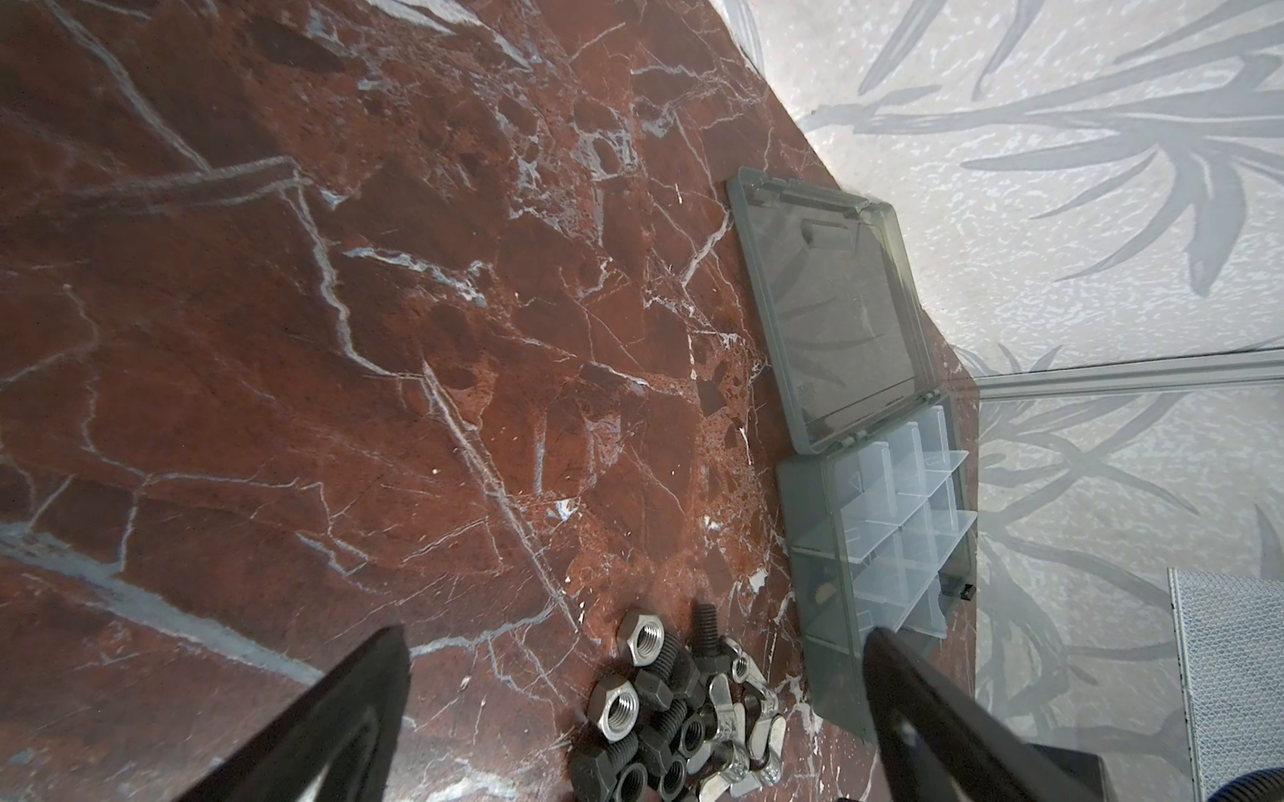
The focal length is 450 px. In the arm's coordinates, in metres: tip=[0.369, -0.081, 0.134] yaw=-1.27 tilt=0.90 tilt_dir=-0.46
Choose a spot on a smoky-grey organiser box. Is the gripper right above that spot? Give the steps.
Smoky-grey organiser box: pixel (890, 549)
Going straight down, the gripper lands at: (437, 565)
Error right in the image ≈ 0.322 m
Error up in the image ≈ -0.022 m, after correcting for the viewing angle (in raw pixels, the point is above the landing spot)
Image right, in the arm's axes = (cos(yaw), sin(yaw)) = (cos(-1.27), sin(-1.27)) = (0.296, -0.955)
Image up, in the arm's axes = (-sin(yaw), cos(yaw)) = (0.955, 0.296)
Move = error right × image right + error up × image up = 0.322 × (0.296, -0.955) + (-0.022) × (0.955, 0.296) = (0.074, -0.314) m
Target = tip + move = (0.369, -0.081) + (0.074, -0.314) = (0.443, -0.395) m
Length of the move = √(0.074² + (-0.314)²) = 0.323 m
Lined up (within 0.02 m)? 0.323 ≥ 0.02, so no
